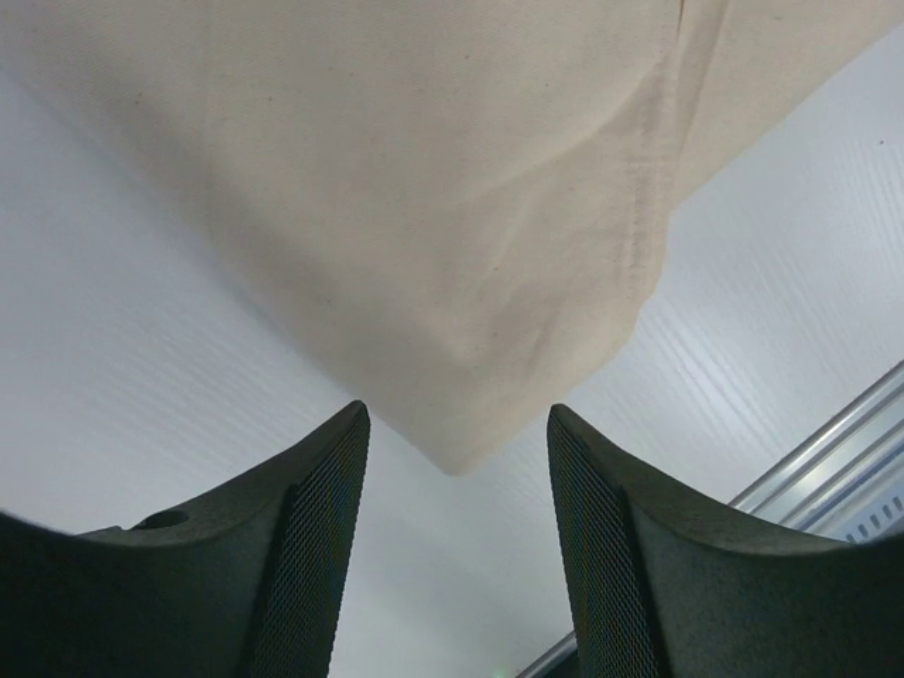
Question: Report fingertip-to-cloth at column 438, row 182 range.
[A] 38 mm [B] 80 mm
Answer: B

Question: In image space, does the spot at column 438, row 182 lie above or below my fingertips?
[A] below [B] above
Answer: B

